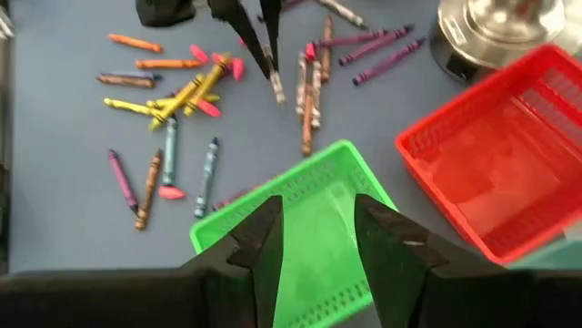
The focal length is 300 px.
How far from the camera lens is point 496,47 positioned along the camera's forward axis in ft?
0.87

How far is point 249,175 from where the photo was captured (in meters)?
0.31

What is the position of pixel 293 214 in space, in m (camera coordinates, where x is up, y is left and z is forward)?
(-0.049, -0.003, 0.285)

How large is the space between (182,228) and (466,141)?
291 mm

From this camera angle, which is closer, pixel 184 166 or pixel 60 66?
pixel 184 166

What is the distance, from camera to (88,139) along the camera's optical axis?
0.37 m

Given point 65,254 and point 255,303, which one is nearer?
point 255,303

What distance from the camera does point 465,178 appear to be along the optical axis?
0.27 meters

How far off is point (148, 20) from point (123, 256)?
0.23m

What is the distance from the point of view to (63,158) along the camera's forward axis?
1.200 feet

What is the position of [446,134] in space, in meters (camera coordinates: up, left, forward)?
(0.027, -0.145, 0.271)

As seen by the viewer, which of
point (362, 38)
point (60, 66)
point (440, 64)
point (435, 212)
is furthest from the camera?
point (60, 66)

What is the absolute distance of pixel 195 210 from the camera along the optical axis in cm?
30.5

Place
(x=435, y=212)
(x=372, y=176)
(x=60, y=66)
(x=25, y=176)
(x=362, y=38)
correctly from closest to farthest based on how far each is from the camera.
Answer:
1. (x=372, y=176)
2. (x=435, y=212)
3. (x=362, y=38)
4. (x=25, y=176)
5. (x=60, y=66)

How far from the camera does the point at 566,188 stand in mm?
244

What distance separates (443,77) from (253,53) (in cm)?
19.5

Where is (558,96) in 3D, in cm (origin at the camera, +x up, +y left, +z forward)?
(5.7, -22.6, 24.7)

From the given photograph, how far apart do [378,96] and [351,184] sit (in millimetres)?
102

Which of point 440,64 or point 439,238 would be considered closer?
point 439,238

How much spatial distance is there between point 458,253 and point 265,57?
10.50 inches

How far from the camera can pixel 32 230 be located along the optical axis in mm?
340

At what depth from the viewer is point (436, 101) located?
297 millimetres

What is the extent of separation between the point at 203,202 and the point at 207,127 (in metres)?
0.09
